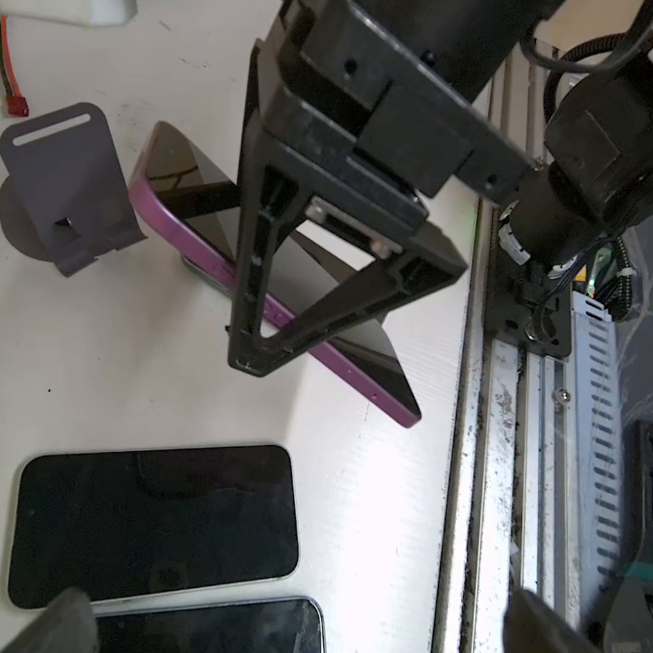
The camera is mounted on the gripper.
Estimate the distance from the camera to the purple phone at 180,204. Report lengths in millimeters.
143
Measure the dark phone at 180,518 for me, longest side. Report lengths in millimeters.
144
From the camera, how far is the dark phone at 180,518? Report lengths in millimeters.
253
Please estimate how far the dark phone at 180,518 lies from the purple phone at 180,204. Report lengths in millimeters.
171
